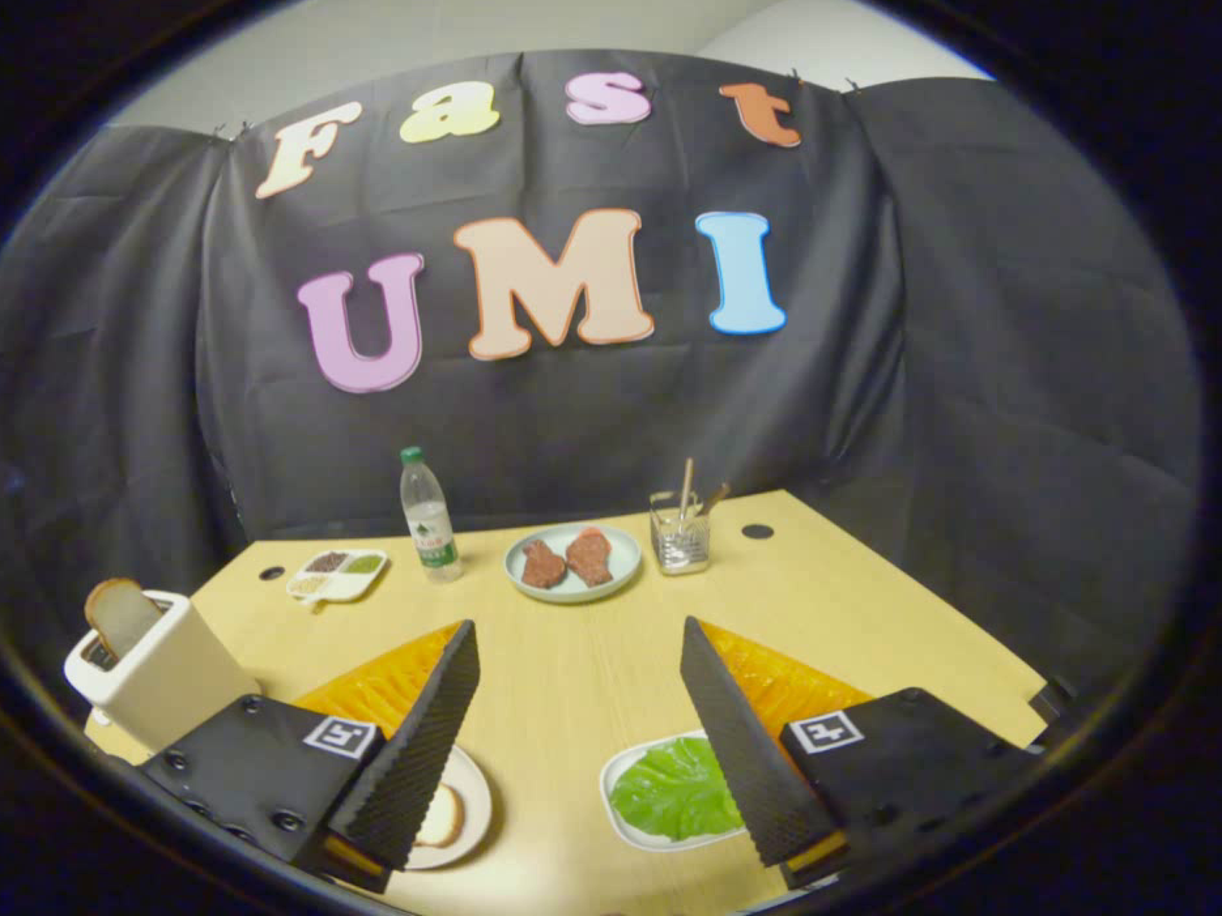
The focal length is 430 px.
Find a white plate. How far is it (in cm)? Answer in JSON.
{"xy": [570, 591], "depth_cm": 57.2}
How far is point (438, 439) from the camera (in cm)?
88.6
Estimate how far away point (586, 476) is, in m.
0.939
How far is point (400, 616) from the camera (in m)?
0.554
